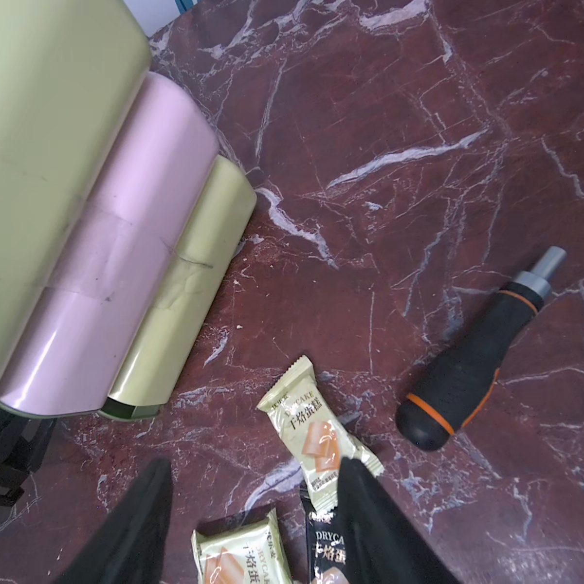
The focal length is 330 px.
wrist frame vert delta from the tool axis to the black packet at (x=326, y=556) - 0.162 m down
jaw tip to the pale yellow packet at (x=317, y=439) distance - 0.157 m
the black packet at (x=326, y=556) offset left or right of the jaws - 0.049 m to the right
the black packet at (x=326, y=556) along-axis offset from fingertips - 0.060 m
